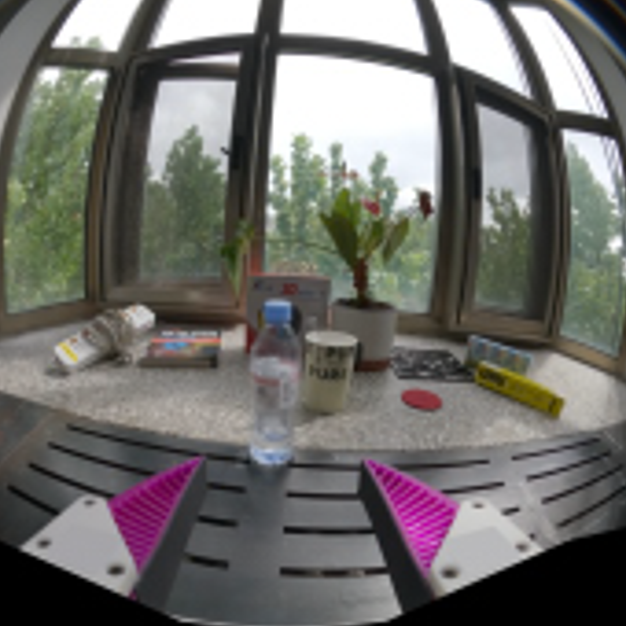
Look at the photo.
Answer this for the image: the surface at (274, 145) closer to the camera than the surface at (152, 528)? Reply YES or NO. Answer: NO
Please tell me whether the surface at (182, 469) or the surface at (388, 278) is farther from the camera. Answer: Farther: the surface at (388, 278)
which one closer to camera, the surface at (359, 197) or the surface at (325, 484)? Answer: The surface at (325, 484) sits closer.
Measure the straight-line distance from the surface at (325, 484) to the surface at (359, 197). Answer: 970 mm
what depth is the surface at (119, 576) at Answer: The surface at (119, 576) sits about 49 mm away.
